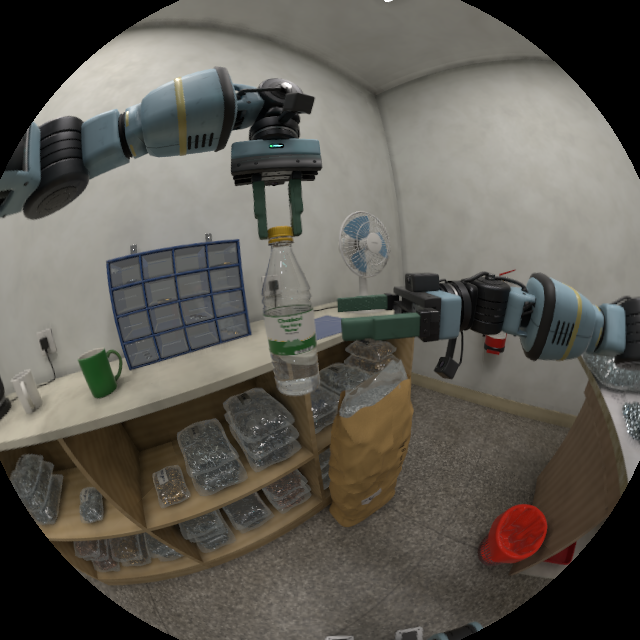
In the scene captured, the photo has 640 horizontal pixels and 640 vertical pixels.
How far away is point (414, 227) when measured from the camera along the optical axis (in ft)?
4.445

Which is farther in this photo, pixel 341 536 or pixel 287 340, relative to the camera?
pixel 341 536

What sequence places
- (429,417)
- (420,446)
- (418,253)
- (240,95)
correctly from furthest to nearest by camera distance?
(418,253) → (429,417) → (420,446) → (240,95)

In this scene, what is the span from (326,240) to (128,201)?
894 millimetres

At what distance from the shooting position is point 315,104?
0.781m

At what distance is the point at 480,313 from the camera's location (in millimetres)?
225

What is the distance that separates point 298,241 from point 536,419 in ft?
6.464

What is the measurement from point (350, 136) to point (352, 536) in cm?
215.6

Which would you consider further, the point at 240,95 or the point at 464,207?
the point at 464,207

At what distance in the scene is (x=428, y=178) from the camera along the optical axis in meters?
1.135

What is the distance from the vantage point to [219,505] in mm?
377

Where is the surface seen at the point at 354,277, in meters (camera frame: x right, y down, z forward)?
(0.196, -0.242, 1.171)

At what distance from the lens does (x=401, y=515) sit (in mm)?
603

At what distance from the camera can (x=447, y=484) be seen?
693 mm

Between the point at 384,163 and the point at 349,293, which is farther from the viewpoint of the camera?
the point at 384,163

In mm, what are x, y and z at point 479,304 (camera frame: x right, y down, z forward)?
(211, -21, 223)

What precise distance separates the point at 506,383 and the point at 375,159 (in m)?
1.853

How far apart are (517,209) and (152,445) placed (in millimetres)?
2211

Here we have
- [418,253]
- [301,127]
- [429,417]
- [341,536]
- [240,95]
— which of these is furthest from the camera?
[418,253]

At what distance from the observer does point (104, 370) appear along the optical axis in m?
0.271

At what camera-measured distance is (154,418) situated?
554mm

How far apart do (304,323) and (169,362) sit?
0.447 m

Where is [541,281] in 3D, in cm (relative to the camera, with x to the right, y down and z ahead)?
(28.4, -4.9, 15.9)
